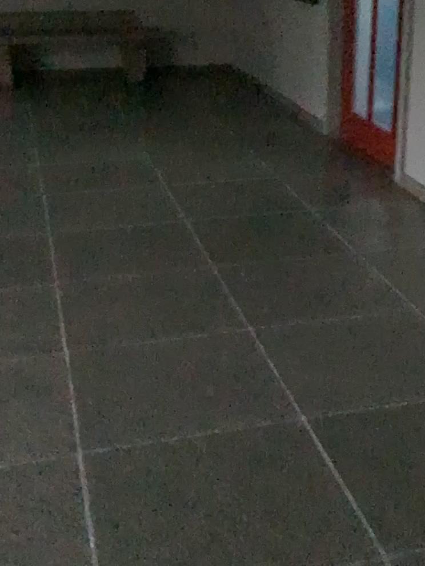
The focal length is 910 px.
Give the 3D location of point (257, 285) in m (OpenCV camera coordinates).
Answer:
(0.19, 0.01, 3.84)

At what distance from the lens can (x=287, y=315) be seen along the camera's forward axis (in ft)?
11.7

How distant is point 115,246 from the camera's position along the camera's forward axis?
431cm

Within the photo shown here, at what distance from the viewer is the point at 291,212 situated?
4700 millimetres

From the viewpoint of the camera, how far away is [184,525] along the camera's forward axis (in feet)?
7.84

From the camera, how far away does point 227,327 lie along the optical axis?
137 inches

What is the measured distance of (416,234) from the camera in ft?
14.3

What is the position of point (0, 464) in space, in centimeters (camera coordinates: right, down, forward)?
(-60, 52, 268)

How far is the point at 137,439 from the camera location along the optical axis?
277 cm

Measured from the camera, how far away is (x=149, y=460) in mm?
2665

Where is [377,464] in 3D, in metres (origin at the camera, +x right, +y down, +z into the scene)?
(0.47, 0.52, 2.60)

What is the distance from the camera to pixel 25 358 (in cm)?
329
